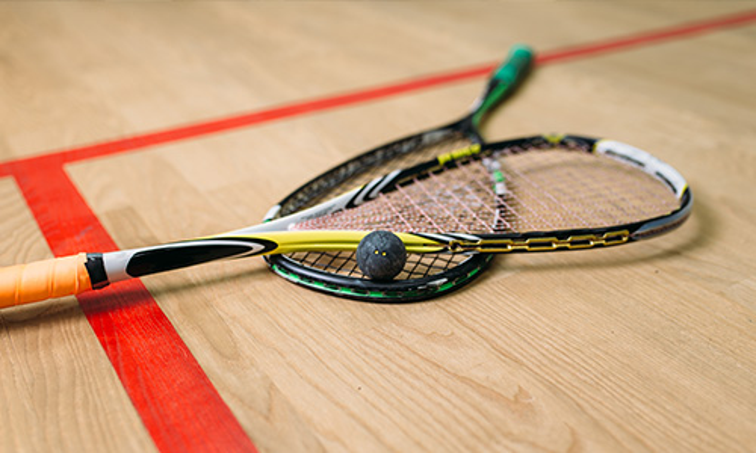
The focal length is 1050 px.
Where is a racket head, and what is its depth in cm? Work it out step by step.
Position in the image: (522, 197)
Edges: (292, 227), (688, 187)
Apparent size = sqrt((688 - 292)**2 + (227 - 187)**2) = 398 px
Actual size ~ 37.5 cm
Distance from the camera = focal length * actual size / apparent size = 1050 * 37.5 / 398 = 98.9 cm
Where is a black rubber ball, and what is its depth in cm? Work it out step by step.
Position in the image: (381, 255)
Edges: (357, 265), (402, 245)
Apparent size = sqrt((402 - 357)**2 + (265 - 245)**2) = 49 px
Actual size ~ 3.9 cm
Distance from the camera = focal length * actual size / apparent size = 1050 * 3.9 / 49 = 83.6 cm
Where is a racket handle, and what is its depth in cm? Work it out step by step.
Position in the image: (504, 80)
Edges: (474, 123), (529, 47)
Apparent size = sqrt((529 - 474)**2 + (123 - 47)**2) = 94 px
Actual size ~ 11.4 cm
Distance from the camera = focal length * actual size / apparent size = 1050 * 11.4 / 94 = 127.3 cm
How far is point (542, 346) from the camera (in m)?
0.819
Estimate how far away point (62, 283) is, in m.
0.810
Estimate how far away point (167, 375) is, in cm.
79.2
